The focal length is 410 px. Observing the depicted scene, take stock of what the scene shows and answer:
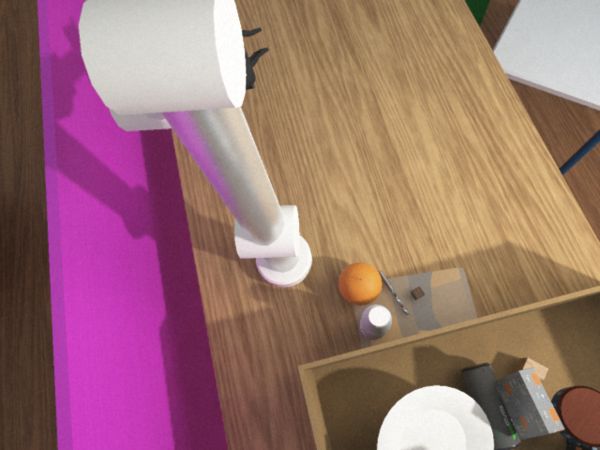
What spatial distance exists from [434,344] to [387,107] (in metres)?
0.54

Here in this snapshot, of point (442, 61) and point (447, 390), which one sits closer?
point (447, 390)

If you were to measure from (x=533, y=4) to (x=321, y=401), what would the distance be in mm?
1378

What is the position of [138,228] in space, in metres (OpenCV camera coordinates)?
(-0.364, 0.007, 0.926)

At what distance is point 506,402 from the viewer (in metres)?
0.68

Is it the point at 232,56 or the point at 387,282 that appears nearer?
the point at 232,56

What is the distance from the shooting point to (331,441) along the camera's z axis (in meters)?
0.75

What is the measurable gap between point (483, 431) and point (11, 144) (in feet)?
7.28

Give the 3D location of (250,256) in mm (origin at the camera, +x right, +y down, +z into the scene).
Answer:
(-81, 52, 678)

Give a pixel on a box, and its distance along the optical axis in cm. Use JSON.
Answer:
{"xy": [528, 404], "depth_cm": 63.3}

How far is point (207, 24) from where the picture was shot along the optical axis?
0.27 metres

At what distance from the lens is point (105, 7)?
281 mm

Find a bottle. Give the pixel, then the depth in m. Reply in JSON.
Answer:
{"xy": [375, 322], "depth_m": 0.658}

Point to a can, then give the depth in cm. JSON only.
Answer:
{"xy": [490, 404], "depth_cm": 69.2}

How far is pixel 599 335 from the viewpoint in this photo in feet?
2.48

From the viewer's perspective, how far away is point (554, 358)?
0.75 m

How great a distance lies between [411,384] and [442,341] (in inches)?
3.94

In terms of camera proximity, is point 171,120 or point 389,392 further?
point 389,392

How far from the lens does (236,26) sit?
0.33 meters

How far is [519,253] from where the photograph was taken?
824 mm
